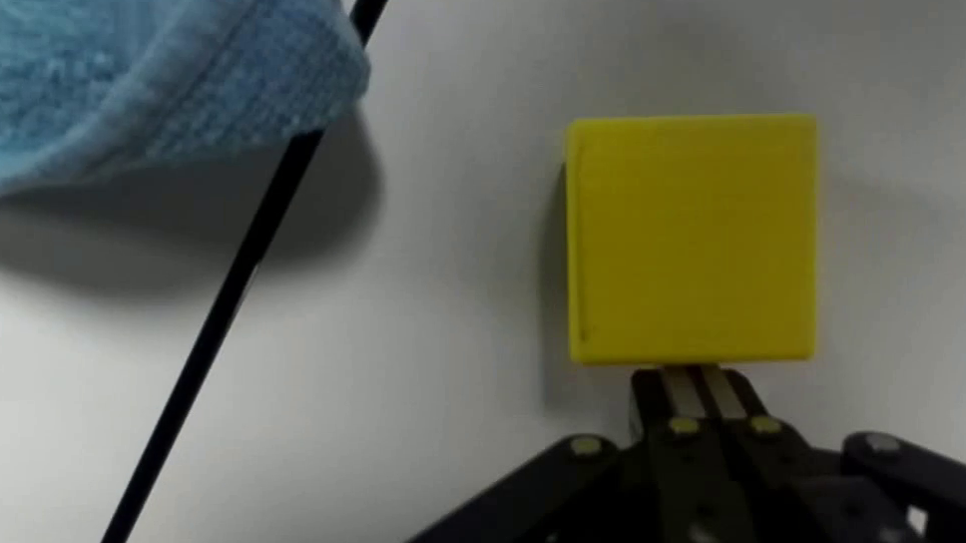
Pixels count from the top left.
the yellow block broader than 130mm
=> no
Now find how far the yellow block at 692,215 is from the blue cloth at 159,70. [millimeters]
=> 100mm
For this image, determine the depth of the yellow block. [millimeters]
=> 143mm
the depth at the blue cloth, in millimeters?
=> 110mm
